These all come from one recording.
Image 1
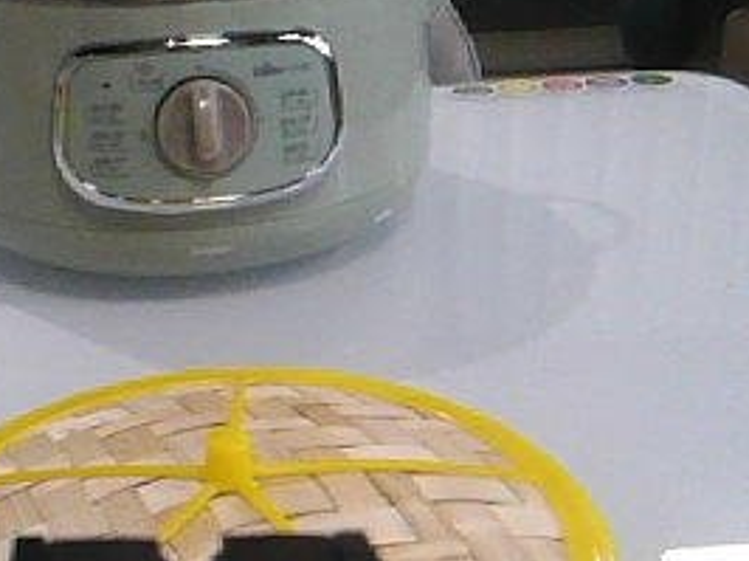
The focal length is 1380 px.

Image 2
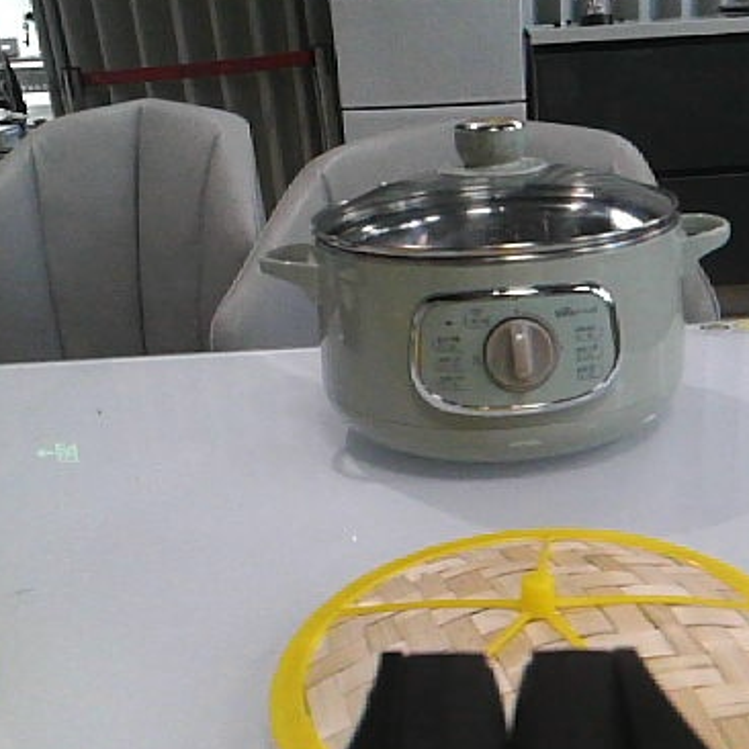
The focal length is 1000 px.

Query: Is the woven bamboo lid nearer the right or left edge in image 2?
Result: Right
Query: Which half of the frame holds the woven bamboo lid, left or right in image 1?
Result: Left
